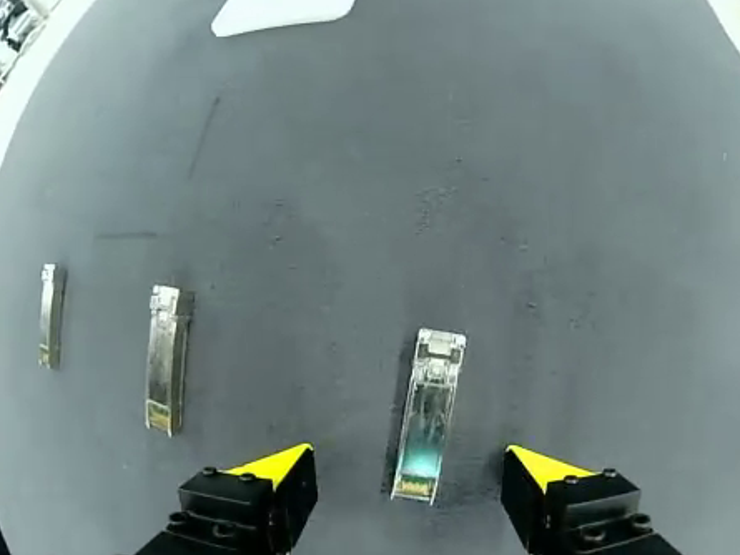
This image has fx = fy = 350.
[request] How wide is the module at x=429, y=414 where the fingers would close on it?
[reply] 1.6 centimeters
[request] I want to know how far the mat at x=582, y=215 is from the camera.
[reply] 11.5 centimeters
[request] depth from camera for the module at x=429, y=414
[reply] 11.1 centimeters
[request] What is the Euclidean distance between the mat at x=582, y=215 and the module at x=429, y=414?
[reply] 9.0 centimeters
